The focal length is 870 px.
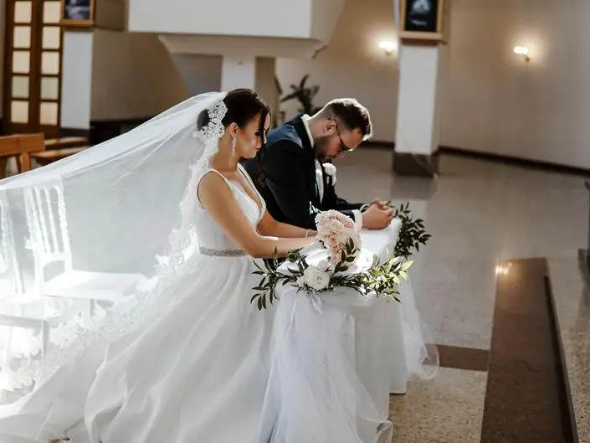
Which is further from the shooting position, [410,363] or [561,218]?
[561,218]

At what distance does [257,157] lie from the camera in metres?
4.08

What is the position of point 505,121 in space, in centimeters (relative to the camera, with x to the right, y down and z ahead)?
(401, -190, 1653)

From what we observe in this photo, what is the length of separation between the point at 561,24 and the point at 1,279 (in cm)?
1361

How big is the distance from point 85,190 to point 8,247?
1.29 ft

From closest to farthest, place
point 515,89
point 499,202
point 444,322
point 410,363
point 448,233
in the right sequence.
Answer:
point 410,363, point 444,322, point 448,233, point 499,202, point 515,89

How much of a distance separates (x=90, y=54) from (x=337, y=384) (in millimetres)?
12159

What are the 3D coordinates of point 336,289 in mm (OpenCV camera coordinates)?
(148, 240, 3076)

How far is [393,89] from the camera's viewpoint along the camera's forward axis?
19083 millimetres

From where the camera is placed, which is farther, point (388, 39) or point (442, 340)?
point (388, 39)

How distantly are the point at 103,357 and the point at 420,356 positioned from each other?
69.8 inches

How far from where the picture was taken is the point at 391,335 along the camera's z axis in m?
3.90

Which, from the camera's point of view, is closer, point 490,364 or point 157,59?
point 490,364

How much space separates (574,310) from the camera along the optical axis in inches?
219

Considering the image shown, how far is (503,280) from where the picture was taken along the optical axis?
6.98 m

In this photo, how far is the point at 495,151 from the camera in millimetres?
16919

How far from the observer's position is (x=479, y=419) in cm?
398

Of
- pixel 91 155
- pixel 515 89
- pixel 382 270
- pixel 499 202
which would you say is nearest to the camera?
pixel 382 270

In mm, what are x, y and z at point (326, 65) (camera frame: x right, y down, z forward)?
(717, -3507, 19570)

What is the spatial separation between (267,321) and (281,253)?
10.8 inches

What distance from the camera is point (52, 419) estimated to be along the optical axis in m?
3.32

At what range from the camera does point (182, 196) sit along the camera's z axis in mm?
3688

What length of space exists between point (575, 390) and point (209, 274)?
1.86 metres
